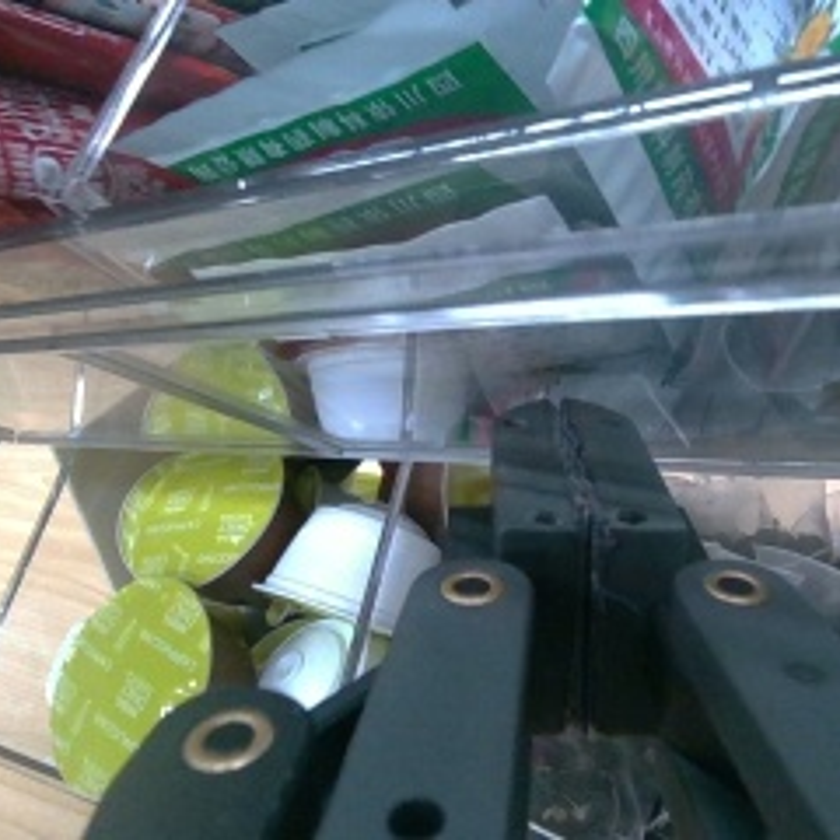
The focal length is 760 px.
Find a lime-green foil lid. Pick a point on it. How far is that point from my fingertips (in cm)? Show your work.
Where the fingertips would meet: pixel (551, 477), depth ~ 11.2 cm
Lime-green foil lid: pixel (134, 670), depth ~ 18.8 cm
Ahead = object depth - fingertip depth = 18.8 - 11.2 = 7.6 cm
Right of the fingertips ~ -9.7 cm
Down from the fingertips ~ 5.3 cm
Straight-line distance = sqrt(ahead**2 + right**2 + down**2) = sqrt(7.6**2 + (-9.7)**2 + 5.3**2) = 13.4 cm
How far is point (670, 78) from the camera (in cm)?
9.3
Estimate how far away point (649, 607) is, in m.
0.080
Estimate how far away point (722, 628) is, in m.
0.066
